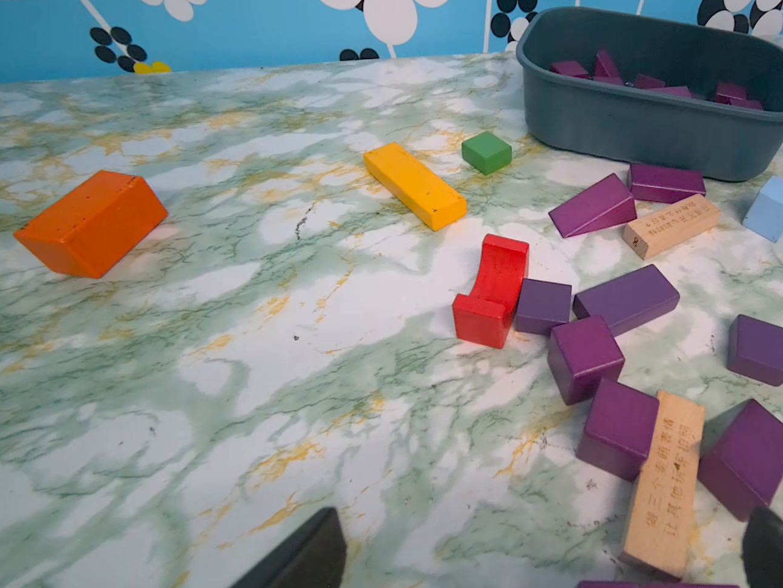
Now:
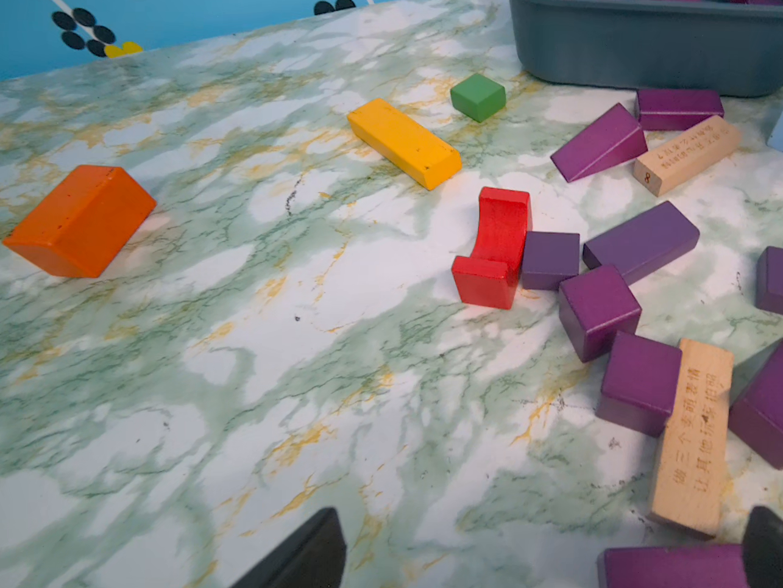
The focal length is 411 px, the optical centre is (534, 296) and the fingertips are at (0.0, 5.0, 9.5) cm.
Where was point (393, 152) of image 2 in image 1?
[404, 193]
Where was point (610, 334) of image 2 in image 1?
[594, 380]
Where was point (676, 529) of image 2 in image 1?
[645, 571]
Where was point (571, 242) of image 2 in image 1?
[564, 292]
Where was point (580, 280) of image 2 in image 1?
[570, 327]
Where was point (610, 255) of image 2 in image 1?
[598, 308]
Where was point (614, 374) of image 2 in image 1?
[596, 417]
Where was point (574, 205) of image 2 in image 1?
[567, 259]
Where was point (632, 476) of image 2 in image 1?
[607, 517]
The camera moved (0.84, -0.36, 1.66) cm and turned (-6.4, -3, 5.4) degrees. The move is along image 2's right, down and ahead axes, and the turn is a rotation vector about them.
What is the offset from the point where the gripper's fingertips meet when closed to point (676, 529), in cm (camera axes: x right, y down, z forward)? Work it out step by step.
Match in image 1: (645, 571)
Lens distortion: small
Corrected for the turn = (645, 571) rotated by (6.4, 3, -5.4) degrees = (683, 501)
Disparity in y = 501 - 529 = -28 px
Pixels from centre = 501 - 296 = 205 px
Depth = (focal length * move down - pixels from centre * move ahead) / disparity = (411 * (-0.36) - 205 * 1.66) / (-28) = (-147.96 - 340.3) / (-28) = -488.26 / (-28) = 17.4 cm
Right of the camera ~ 6.0 cm
Down from the camera ~ 9.3 cm
Offset = (right, down, depth) - fingertips = (6.0, 9.3, 17.4) - (0.0, 5.0, 9.5) = (6.0, 4.3, 7.9) cm
Is that point where the fingertips would close? no
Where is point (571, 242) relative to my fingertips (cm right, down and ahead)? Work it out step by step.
Match in image 1: (564, 292)
Lens distortion: small
Corrected for the turn = (564, 292) rotated by (6.4, 3, -5.4) degrees = (583, 242)
Disparity in x = 583 - 571 = 12 px
Pixels from centre = 583 - 534 = 49 px
Depth = (focal length * move right - pixels from centre * move ahead) / disparity = (411 * 0.84 - 49 * 1.66) / 12 = (345.24 - 81.34) / 12 = 263.9 / 12 = 22.0 cm
Right of the camera ~ 2.0 cm
Down from the camera ~ -2.7 cm
Offset = (right, down, depth) - fingertips = (2.0, -2.7, 22.0) - (0.0, 5.0, 9.5) = (2.0, -7.7, 12.5) cm
Is that point where the fingertips would close? no
